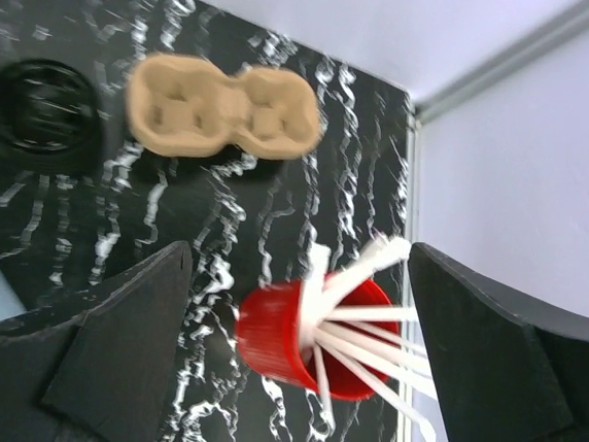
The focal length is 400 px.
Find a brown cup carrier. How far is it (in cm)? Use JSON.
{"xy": [188, 109], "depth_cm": 46.6}
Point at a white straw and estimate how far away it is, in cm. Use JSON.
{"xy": [353, 365], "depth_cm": 35.9}
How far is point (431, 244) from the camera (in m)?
0.620
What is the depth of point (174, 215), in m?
0.454
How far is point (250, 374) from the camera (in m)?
0.447
